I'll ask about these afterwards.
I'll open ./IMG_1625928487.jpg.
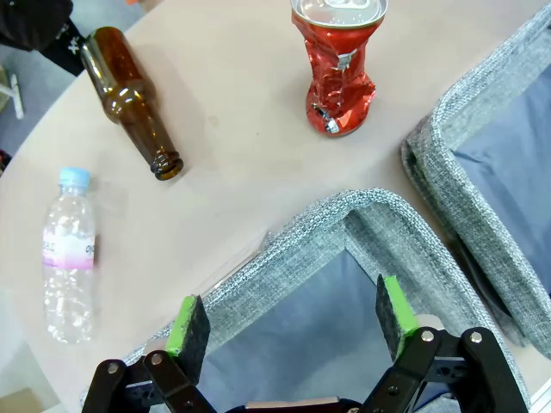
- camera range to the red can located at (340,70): 174 millimeters.
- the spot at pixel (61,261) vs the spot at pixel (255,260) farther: The spot at pixel (61,261).
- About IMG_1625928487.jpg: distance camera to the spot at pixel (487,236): 150 millimeters.
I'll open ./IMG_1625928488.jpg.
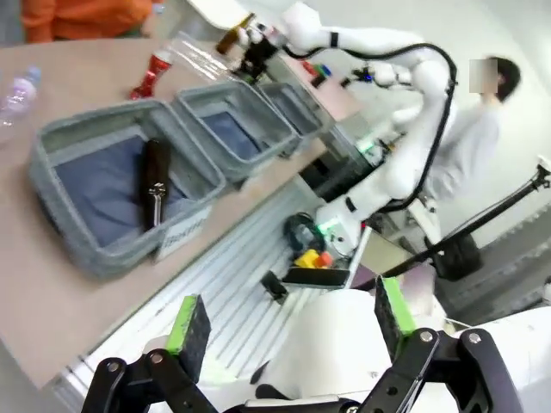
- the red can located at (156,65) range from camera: 545 millimeters.
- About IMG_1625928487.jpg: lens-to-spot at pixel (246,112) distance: 268 millimeters.
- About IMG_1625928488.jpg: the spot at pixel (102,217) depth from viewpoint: 423 millimeters.
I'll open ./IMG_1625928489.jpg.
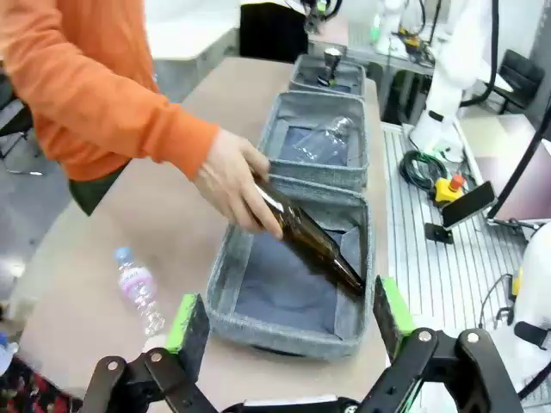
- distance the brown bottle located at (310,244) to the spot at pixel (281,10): 1404 millimeters.
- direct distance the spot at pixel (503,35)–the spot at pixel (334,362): 3863 millimeters.
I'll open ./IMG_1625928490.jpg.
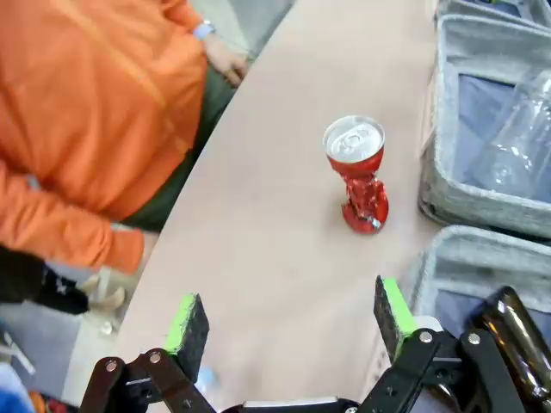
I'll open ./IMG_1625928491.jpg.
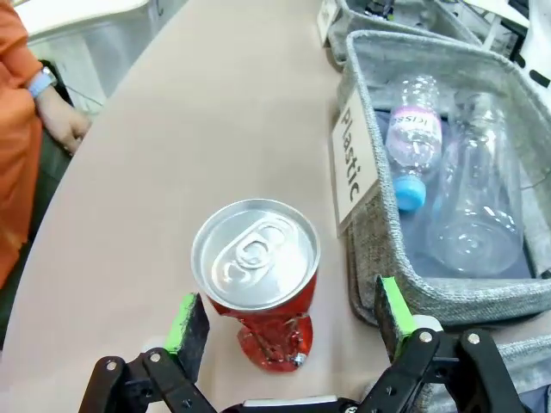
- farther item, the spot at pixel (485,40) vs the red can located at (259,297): The spot at pixel (485,40).
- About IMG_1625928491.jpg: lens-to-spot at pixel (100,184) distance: 291 millimeters.
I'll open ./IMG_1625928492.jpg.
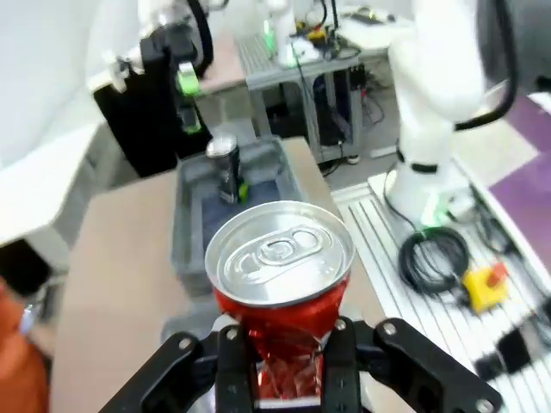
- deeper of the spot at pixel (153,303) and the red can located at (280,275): The spot at pixel (153,303).
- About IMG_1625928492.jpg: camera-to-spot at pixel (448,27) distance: 349 millimeters.
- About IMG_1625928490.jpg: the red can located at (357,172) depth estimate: 249 millimeters.
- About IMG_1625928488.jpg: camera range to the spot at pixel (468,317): 2738 millimeters.
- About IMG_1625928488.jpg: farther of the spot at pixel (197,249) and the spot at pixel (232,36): The spot at pixel (232,36).
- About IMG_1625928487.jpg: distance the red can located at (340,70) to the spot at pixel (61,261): 271 millimeters.
